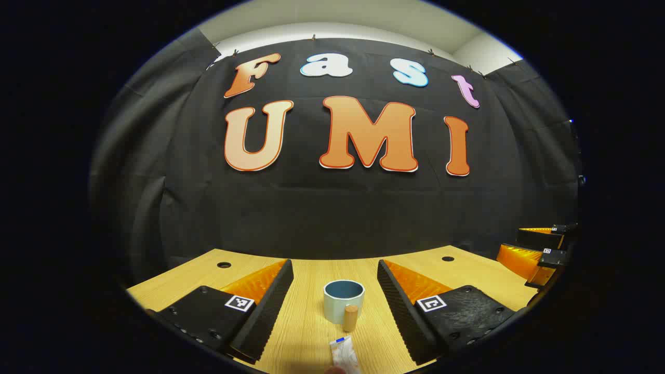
which of point (412, 183) and the cup at (344, 301) does the camera see from farther away

Point (412, 183)

At what distance from the camera does point (271, 101) appear (m)?

0.709 meters

Checking: how far is point (250, 117) from my camera right now (m)?

0.713 meters

